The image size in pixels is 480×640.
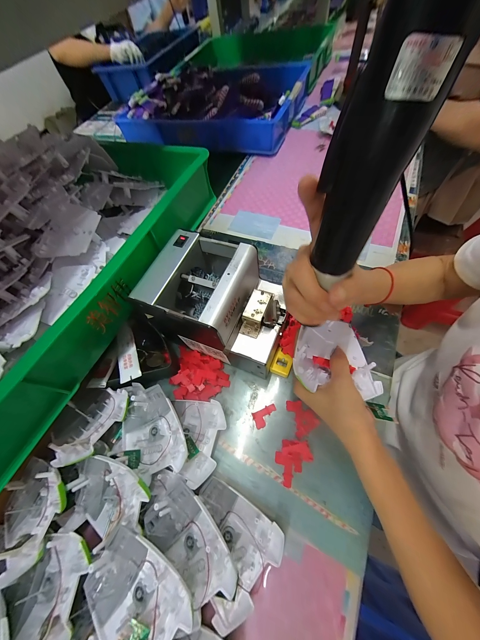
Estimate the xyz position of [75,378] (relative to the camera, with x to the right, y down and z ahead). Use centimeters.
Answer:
(-19.8, 7.2, 25.4)

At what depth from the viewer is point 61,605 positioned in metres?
0.208

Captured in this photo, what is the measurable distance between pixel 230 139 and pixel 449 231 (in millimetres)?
741

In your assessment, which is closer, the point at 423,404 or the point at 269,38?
the point at 423,404

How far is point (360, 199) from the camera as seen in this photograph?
0.138m

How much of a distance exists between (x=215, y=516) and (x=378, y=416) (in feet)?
0.747

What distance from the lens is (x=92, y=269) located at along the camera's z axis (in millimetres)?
265

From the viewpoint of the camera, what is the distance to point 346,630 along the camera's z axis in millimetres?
212

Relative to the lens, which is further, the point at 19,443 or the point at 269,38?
the point at 269,38

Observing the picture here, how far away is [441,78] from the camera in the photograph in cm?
9.0

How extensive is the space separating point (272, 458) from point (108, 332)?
30.0 centimetres

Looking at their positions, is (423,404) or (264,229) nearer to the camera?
(423,404)

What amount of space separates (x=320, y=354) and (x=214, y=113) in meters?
0.749

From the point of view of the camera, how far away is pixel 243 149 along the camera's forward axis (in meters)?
0.619

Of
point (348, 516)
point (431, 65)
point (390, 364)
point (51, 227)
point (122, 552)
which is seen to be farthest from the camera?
point (390, 364)

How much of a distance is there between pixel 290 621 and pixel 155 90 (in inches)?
44.83

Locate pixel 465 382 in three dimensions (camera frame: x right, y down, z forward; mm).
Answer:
(215, 61, 206)

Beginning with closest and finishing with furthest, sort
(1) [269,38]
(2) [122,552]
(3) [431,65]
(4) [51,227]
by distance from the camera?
(3) [431,65], (2) [122,552], (4) [51,227], (1) [269,38]

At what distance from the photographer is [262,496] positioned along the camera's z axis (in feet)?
0.875

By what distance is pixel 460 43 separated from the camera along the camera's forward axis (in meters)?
0.083

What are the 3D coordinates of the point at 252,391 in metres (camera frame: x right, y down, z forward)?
(0.018, 0.113, 0.330)

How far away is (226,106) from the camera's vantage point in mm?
636

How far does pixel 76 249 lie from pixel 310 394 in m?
0.328
